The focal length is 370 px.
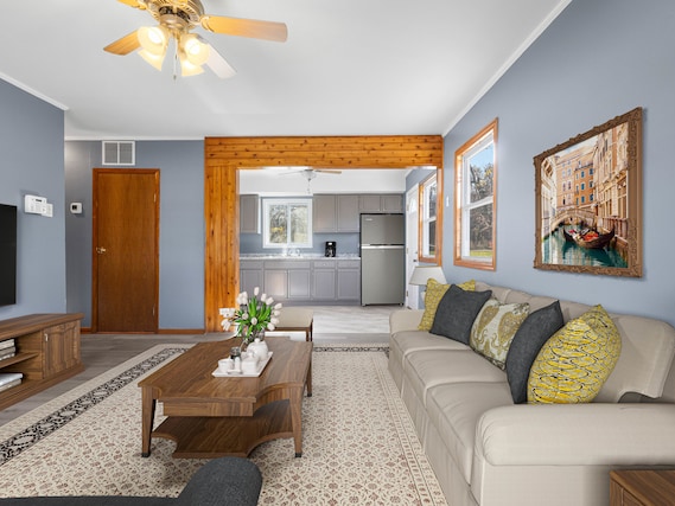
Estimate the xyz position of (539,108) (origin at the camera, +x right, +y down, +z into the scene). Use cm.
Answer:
(140, -100, 255)

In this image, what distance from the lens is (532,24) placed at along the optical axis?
8.12ft

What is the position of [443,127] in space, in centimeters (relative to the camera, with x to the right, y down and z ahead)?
(131, -156, 455)

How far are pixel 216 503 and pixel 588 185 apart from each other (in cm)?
227

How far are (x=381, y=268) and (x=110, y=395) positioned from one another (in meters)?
5.34

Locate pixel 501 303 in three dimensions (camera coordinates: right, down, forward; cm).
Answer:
(110, 34, 247)

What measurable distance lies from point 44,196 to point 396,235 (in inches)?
223

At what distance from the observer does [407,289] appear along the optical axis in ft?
23.5

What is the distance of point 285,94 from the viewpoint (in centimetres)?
352

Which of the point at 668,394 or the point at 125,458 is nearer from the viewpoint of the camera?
the point at 668,394

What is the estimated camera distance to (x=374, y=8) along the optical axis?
229cm

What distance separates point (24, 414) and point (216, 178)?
3.21 m

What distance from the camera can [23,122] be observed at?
3320 mm

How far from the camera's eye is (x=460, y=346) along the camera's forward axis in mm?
2591

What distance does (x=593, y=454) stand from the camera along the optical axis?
1.20 metres

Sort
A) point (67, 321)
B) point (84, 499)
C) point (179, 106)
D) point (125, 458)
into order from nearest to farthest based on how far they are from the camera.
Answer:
1. point (84, 499)
2. point (125, 458)
3. point (67, 321)
4. point (179, 106)

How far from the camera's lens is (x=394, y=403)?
2.67 meters

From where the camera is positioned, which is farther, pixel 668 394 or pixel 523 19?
pixel 523 19

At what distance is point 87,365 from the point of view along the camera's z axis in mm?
3530

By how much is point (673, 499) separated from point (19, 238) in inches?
176

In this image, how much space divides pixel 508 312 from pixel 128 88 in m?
3.75

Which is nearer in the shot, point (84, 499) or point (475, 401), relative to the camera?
point (84, 499)

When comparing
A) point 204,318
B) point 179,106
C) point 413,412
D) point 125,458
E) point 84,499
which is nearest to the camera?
point 84,499
